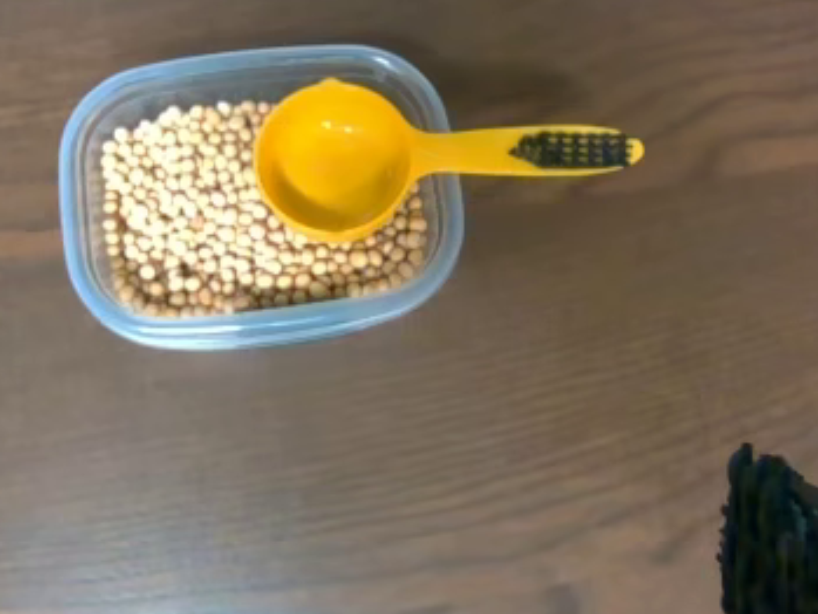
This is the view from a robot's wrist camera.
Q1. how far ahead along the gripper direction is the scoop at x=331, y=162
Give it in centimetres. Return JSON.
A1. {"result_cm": 24}

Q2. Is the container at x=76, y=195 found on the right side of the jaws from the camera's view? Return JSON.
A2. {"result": false}

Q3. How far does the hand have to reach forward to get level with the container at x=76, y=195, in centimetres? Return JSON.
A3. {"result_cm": 22}

